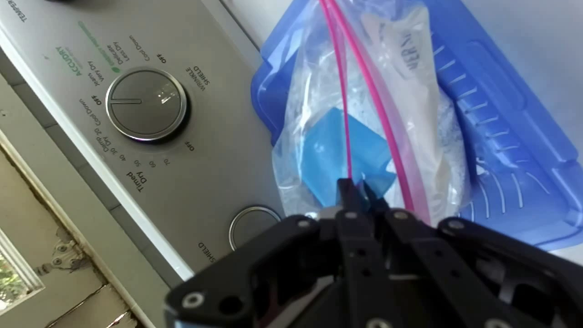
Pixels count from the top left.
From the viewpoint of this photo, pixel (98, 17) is 32.1 cm away.
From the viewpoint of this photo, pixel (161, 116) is 30.1 cm away.
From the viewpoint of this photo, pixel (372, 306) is 7.4 cm away.
